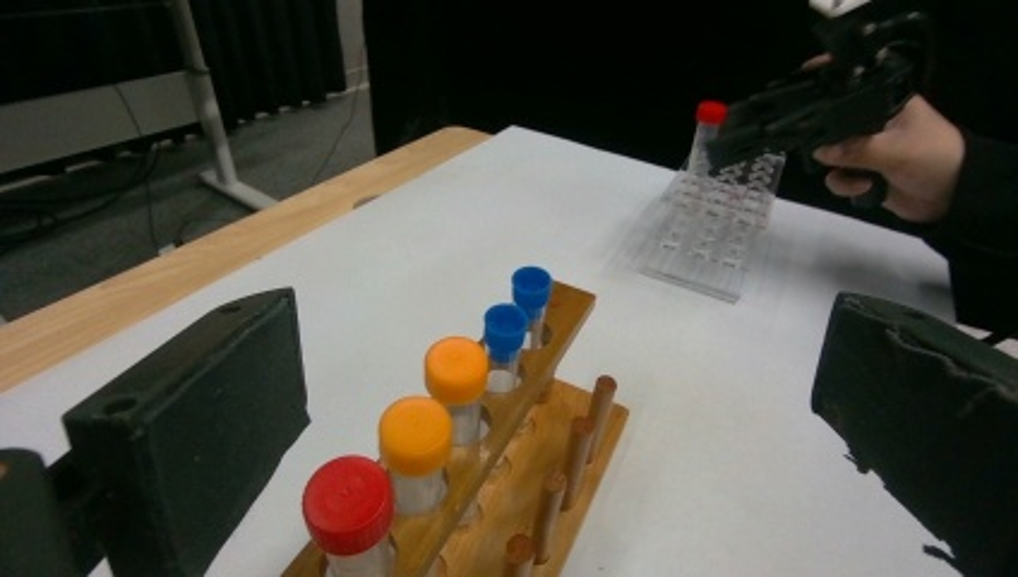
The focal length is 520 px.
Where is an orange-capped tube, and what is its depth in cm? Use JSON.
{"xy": [414, 424], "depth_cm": 14.7}
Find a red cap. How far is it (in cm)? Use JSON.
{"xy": [349, 491], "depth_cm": 12.5}
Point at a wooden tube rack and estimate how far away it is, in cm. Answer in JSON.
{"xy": [515, 479], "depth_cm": 26.1}
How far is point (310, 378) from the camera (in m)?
0.325
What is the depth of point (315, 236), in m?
0.453
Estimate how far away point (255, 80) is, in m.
2.224
